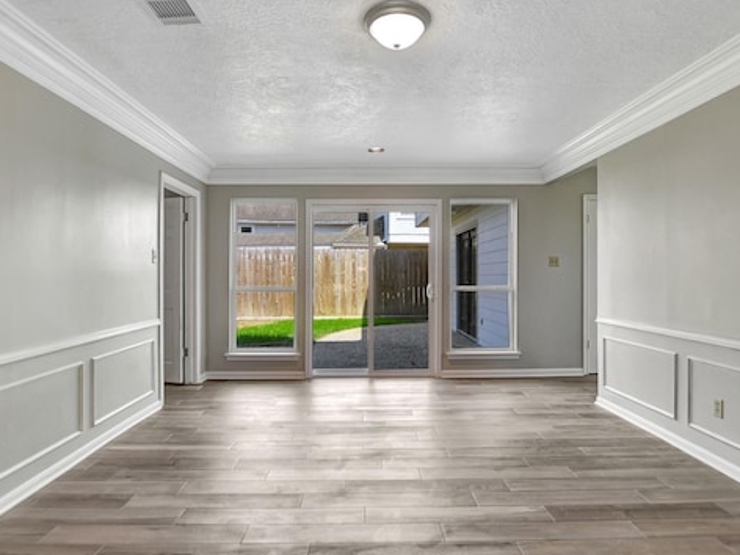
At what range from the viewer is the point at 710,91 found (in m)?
3.08

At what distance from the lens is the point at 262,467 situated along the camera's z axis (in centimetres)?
309

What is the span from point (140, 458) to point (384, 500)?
1759 millimetres

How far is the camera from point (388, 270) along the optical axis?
19.3 feet

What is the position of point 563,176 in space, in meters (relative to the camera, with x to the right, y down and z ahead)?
(2.14, -1.12, 5.34)

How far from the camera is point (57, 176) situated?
2.97m

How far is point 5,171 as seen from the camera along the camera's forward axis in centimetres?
252

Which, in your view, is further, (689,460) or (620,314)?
(620,314)

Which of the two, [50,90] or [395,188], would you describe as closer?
[50,90]

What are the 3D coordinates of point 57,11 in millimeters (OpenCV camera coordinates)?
(-1533, -1301, 2342)

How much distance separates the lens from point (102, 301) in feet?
11.5

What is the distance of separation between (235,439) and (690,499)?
2.94m

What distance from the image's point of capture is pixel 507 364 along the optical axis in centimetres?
584

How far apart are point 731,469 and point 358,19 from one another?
3.39 metres

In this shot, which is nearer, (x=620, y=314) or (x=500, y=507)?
(x=500, y=507)

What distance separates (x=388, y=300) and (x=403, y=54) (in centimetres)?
345

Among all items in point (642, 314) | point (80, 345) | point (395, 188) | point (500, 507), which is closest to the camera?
point (500, 507)

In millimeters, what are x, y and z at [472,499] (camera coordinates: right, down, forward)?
(562, 1218, 2661)

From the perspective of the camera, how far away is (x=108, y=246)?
358 cm

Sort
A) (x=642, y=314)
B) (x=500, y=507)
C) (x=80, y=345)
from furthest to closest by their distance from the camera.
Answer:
1. (x=642, y=314)
2. (x=80, y=345)
3. (x=500, y=507)

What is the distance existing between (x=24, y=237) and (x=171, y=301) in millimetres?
2877

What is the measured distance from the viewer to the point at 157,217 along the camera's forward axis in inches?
175

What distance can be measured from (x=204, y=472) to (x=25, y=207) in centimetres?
187
